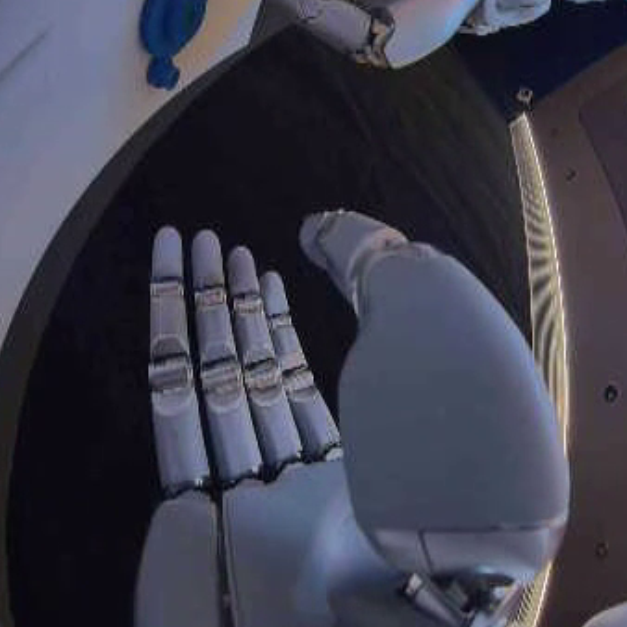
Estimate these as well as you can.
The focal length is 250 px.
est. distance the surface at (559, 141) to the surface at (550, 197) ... 1.7 feet.
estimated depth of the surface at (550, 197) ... 4.7 feet.
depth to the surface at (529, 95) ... 5.2 feet.
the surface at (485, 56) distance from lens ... 5.1 feet.
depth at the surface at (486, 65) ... 5.3 feet.
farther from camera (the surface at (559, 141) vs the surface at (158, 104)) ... The surface at (559, 141).
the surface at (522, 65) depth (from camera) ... 4.7 feet.
